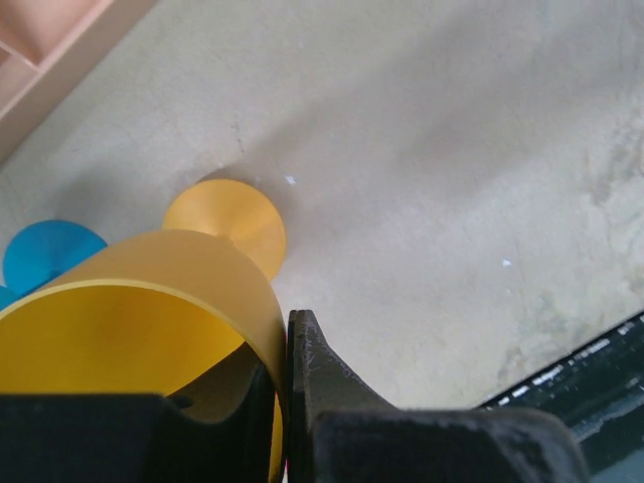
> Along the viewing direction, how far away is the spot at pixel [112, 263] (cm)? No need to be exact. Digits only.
11
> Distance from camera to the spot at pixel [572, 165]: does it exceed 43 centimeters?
No
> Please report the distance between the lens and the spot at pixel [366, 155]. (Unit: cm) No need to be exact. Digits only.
28
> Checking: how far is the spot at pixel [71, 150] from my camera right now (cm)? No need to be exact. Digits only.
26
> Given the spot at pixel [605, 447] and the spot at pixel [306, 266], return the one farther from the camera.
spot at pixel [605, 447]
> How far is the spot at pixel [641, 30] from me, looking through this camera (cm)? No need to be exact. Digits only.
28
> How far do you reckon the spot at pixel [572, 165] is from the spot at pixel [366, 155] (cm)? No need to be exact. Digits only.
14
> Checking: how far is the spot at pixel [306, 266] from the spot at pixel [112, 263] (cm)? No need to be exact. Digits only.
20
